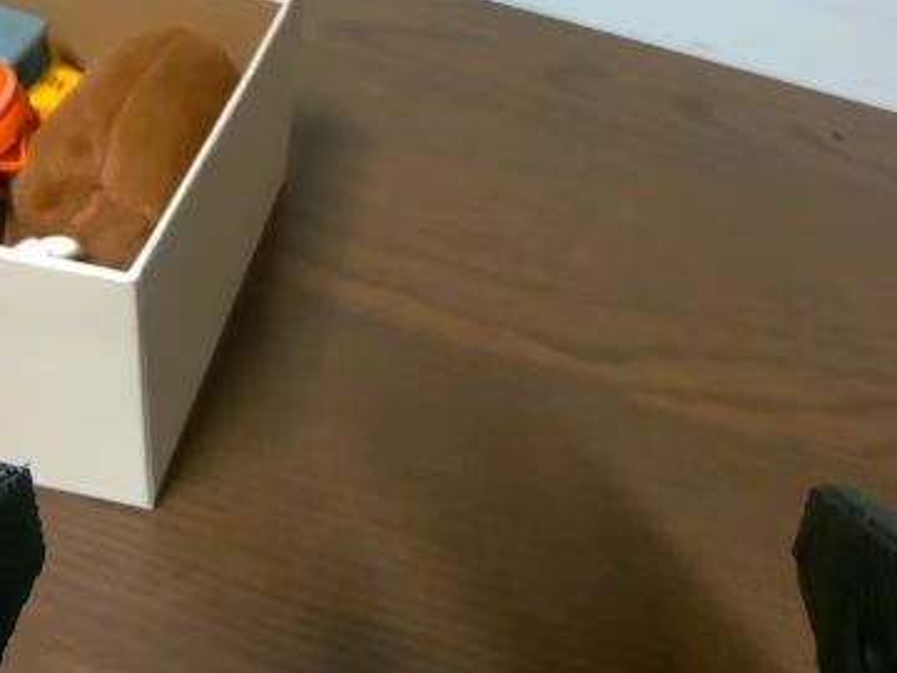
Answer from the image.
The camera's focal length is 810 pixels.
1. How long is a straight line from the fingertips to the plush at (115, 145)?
20.9 cm
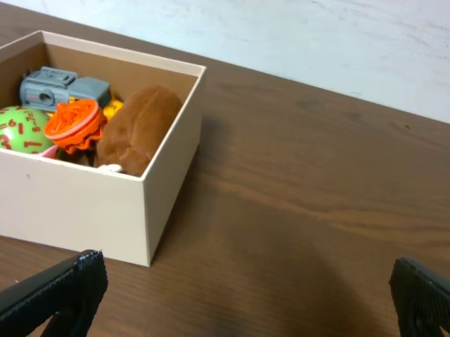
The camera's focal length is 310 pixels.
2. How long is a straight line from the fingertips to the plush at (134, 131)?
20.8 cm
